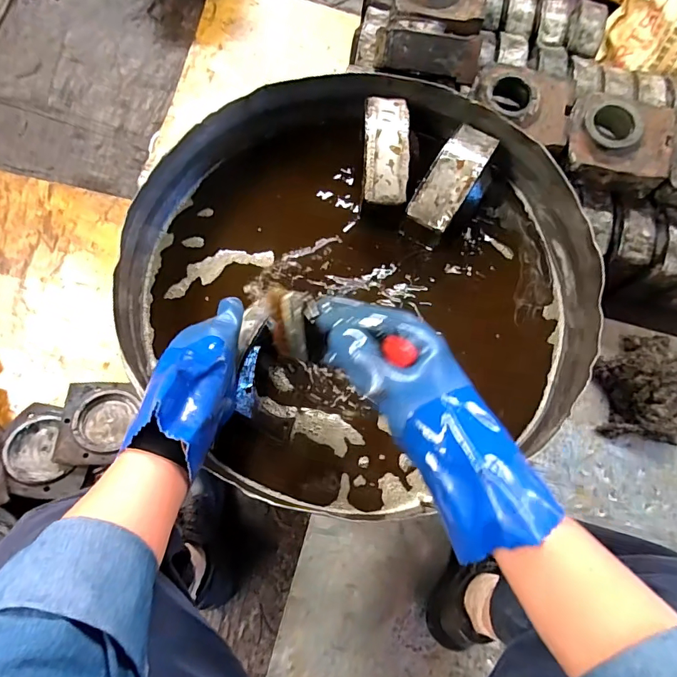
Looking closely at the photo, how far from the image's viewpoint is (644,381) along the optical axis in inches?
30.57

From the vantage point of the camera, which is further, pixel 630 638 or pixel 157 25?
pixel 157 25

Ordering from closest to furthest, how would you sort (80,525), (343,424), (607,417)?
(80,525) → (343,424) → (607,417)

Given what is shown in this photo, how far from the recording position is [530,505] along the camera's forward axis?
0.983 ft

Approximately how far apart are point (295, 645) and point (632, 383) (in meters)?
0.719

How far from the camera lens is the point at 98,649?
0.270 m

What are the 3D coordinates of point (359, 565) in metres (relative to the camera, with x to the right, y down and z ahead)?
(0.035, 0.379, 0.740)

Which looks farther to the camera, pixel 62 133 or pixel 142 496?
pixel 62 133

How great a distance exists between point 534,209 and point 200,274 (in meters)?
0.467

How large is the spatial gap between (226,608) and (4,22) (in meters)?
1.395

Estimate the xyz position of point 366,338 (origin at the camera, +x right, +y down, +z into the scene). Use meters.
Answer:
(0.023, 0.000, 0.362)

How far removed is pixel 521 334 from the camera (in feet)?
1.911

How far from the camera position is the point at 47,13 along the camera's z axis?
1085 mm

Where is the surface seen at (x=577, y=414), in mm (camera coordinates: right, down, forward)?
(444, 141, 824)

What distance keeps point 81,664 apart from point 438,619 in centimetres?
56.4

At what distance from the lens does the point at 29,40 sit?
105.6 centimetres

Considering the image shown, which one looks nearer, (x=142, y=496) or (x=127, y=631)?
(x=127, y=631)

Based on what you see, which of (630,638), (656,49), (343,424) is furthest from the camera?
(656,49)

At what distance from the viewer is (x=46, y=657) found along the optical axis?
0.812 feet

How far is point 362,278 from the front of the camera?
1.959 ft

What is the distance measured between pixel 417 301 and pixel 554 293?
0.609 feet

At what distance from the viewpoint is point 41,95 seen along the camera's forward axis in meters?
1.022

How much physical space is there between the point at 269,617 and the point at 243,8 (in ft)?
4.421
